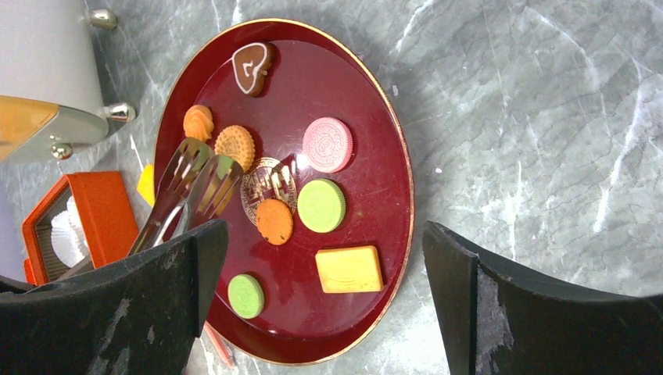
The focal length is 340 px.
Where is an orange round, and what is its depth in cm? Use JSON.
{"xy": [272, 211], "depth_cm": 31.1}
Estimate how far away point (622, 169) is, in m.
0.187
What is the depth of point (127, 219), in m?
0.447
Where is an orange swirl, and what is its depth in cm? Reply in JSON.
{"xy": [198, 125], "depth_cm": 34.8}
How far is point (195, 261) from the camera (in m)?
0.115
